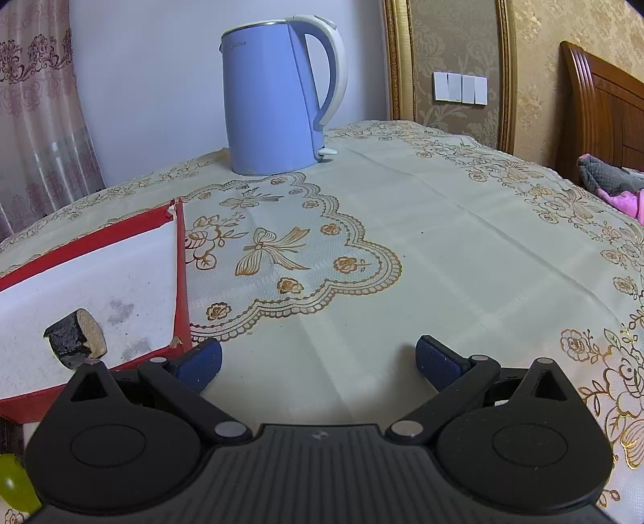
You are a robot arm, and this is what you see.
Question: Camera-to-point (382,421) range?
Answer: 4.8 in

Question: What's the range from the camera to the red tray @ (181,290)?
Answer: 6.5 in

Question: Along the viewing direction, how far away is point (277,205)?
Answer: 12.4 in

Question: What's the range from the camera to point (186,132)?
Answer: 37.8 in

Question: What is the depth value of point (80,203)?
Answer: 17.8 in

